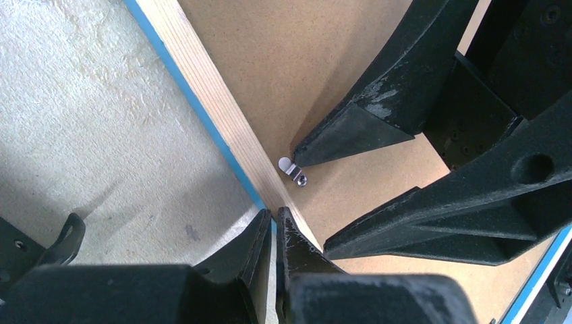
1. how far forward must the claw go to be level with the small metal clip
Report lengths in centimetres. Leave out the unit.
2.6
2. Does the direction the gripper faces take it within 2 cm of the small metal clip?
yep
